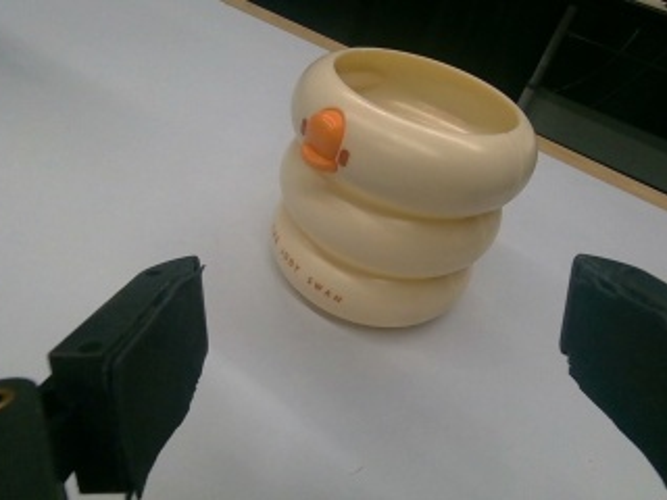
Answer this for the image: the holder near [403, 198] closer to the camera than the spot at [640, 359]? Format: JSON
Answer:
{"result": false}
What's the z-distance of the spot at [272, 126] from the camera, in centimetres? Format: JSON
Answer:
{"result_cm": 34}
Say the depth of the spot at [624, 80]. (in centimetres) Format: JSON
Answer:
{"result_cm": 152}
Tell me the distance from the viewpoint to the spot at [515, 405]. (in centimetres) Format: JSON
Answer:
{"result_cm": 20}
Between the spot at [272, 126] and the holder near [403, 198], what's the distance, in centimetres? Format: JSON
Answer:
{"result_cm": 21}
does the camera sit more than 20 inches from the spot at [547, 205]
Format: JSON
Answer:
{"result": false}
